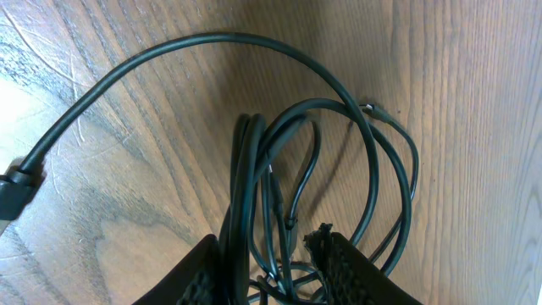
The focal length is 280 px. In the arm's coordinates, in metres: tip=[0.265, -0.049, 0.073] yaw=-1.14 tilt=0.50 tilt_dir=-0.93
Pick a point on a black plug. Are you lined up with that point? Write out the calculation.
Black plug: at (19, 182)
Going straight down, the gripper lands at: (206, 164)
Gap right in the picture ≈ -0.086 m
Gap up in the picture ≈ 0.007 m, after correcting for the viewing angle (in raw pixels, the point is below the landing spot)
Picture right, in the arm's axes = (cos(yaw), sin(yaw)) = (cos(-1.14), sin(-1.14)) = (0.418, -0.909)
Picture up, in the arm's axes = (-sin(yaw), cos(yaw)) = (0.909, 0.418)
Move = gap right × picture right + gap up × picture up = -0.086 × (0.418, -0.909) + 0.007 × (0.909, 0.418) = (-0.030, 0.081) m
Target = tip + move = (0.265, -0.049) + (-0.030, 0.081) = (0.235, 0.032) m
Length of the move = √((-0.030)² + 0.081²) = 0.086 m
Lined up (within 0.02 m)? 0.086 ≥ 0.02, so no
